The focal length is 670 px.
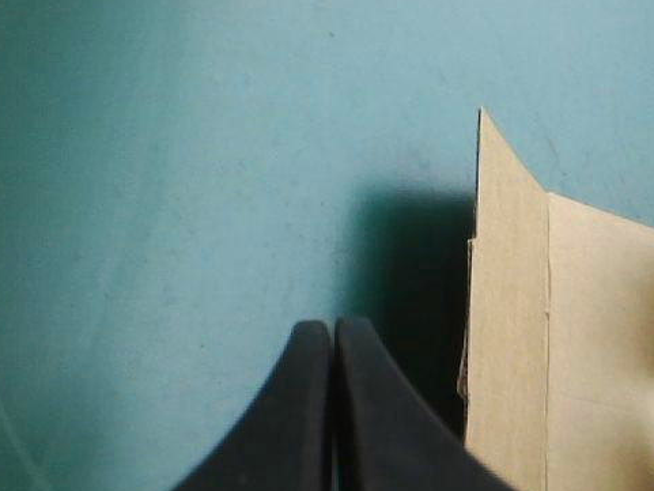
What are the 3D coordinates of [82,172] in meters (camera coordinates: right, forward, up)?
(-0.097, 0.266, 0.029)

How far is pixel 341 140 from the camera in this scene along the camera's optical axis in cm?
32.3

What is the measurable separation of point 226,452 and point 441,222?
0.267 metres

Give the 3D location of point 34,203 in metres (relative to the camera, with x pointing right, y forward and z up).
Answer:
(-0.111, 0.256, 0.016)

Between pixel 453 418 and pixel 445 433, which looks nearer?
pixel 445 433

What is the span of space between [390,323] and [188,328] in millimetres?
93

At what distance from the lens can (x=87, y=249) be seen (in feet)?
0.856

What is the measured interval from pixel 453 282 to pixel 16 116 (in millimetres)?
207

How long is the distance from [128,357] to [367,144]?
149 mm

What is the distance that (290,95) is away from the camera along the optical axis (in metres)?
0.316

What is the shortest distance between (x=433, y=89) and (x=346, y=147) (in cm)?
6.8

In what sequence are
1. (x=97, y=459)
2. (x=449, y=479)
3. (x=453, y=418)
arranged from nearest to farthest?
(x=449, y=479) < (x=97, y=459) < (x=453, y=418)

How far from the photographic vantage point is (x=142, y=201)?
27.4cm

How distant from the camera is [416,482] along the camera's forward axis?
72mm

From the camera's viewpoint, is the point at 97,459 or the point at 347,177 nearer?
the point at 97,459

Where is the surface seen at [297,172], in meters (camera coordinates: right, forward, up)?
(-0.014, 0.308, 0.034)

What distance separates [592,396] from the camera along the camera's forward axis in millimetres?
348

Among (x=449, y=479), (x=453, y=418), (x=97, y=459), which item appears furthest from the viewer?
(x=453, y=418)

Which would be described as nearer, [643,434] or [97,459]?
[97,459]

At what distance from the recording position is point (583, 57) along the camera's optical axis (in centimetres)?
41.2

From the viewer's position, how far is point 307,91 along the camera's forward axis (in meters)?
0.321

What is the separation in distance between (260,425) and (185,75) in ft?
0.783

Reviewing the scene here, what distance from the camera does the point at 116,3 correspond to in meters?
0.289
